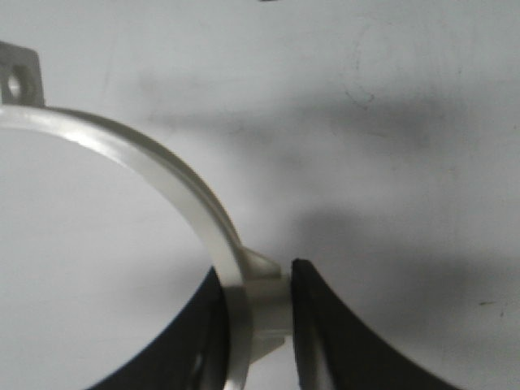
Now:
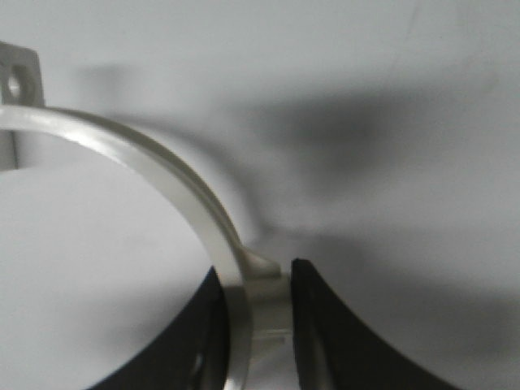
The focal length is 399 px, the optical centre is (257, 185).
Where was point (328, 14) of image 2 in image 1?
hidden
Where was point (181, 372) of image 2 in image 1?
on the gripper
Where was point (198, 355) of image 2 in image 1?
on the gripper
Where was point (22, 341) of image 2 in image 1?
out of view
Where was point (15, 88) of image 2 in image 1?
moved
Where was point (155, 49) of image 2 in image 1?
out of view
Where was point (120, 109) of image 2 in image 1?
out of view
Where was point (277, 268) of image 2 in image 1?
on the gripper
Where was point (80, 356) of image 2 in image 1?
out of view
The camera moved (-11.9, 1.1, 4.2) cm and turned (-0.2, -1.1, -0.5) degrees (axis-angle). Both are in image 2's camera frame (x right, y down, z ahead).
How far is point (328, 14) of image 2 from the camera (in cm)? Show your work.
In image 1: hidden, so can't triangulate
Estimated depth ≈ 13.9 cm
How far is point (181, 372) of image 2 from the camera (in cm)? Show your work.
In image 1: it moves with the camera, so can't triangulate
Estimated depth ≈ 6.5 cm
